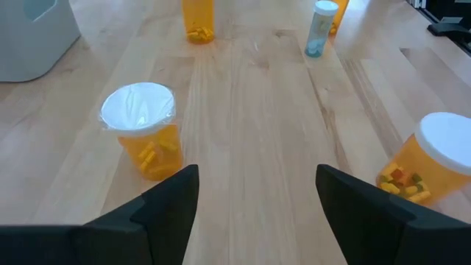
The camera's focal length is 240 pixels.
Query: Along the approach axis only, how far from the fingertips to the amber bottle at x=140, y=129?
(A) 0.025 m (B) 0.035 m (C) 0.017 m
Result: (B) 0.035 m
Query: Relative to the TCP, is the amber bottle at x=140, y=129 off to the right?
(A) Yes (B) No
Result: (B) No
